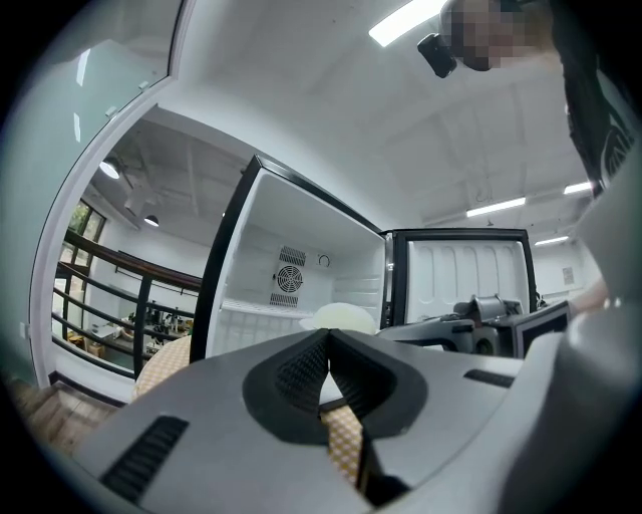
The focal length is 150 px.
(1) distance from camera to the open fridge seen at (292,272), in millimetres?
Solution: 455mm
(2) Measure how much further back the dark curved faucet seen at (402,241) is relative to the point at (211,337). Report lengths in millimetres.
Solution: not in the image
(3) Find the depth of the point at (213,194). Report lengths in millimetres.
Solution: 2671mm
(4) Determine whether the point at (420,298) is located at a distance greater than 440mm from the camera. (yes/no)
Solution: no
